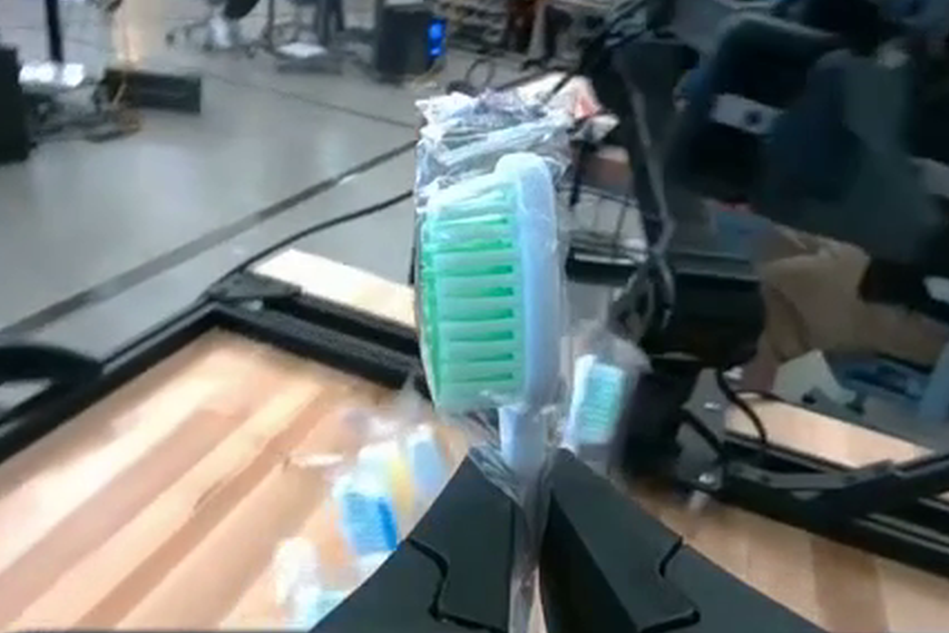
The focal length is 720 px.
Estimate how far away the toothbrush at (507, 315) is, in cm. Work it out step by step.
Physical size ≈ 1.7 cm
Opposite edges: (422, 315), (560, 315)
Size in the image = 560 - 422 = 138 px
Distance = focal length * physical size / size in the image = 720 * 1.7 / 138 = 8.9 cm
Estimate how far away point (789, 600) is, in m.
0.457
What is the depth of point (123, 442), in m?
0.481
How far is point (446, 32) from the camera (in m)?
4.901
